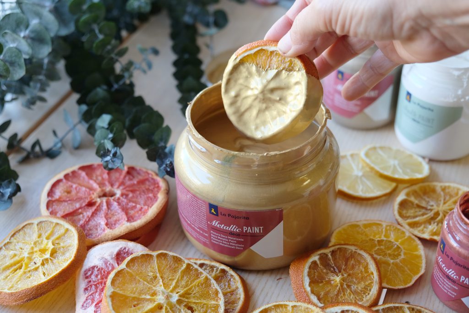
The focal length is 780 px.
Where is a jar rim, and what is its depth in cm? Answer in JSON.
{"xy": [194, 132], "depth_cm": 46.0}
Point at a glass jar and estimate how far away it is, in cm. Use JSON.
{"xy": [253, 190], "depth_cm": 45.8}
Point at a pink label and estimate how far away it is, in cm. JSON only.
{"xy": [230, 226], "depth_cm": 47.0}
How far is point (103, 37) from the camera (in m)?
0.576
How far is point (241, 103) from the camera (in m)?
0.469
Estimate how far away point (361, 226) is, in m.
0.512
